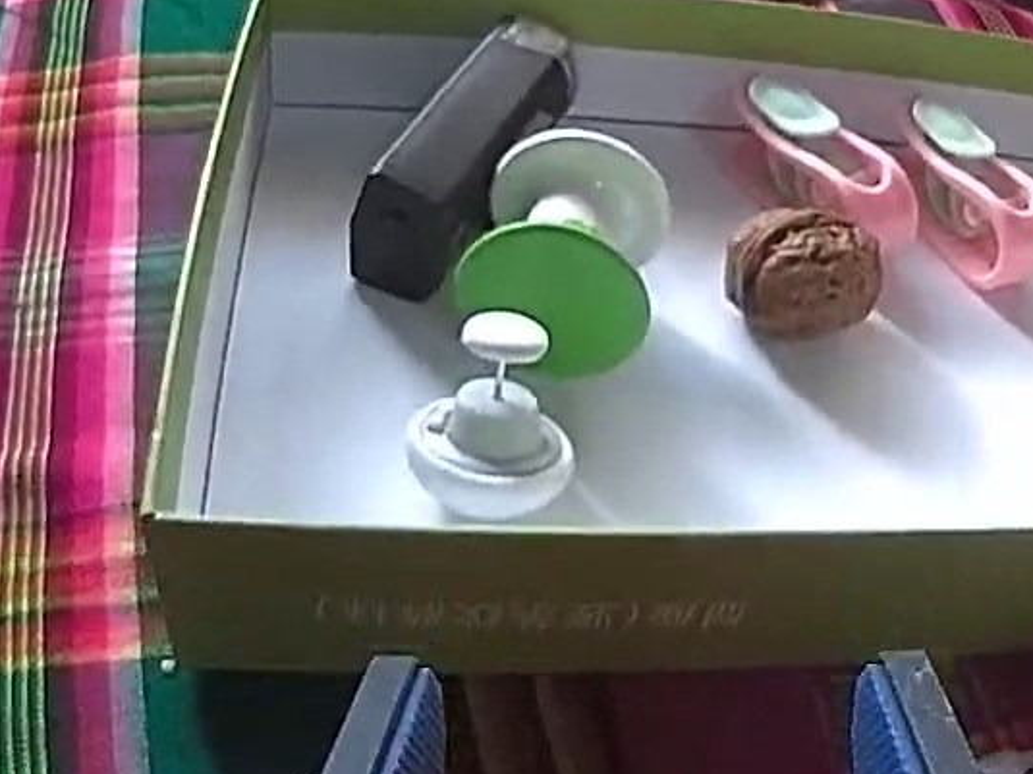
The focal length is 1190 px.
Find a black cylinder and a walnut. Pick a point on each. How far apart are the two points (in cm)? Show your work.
Black cylinder: at (450, 184), depth ≈ 20.4 cm
Walnut: at (804, 271), depth ≈ 21.3 cm
Difference in the image plane ≈ 6.4 cm
Depth difference = 21.3 - 20.4 = 0.9 cm
Straight-line distance = sqrt(difference in the image plane^2 + depth difference^2) = sqrt(6.4^2 + 0.9^2) = 6.5 cm
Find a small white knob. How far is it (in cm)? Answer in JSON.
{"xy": [485, 417], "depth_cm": 17.6}
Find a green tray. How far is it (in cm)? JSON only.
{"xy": [744, 599], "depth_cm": 16.1}
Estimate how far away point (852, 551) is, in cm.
15.6
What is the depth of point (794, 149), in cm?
24.3
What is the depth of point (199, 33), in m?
0.27
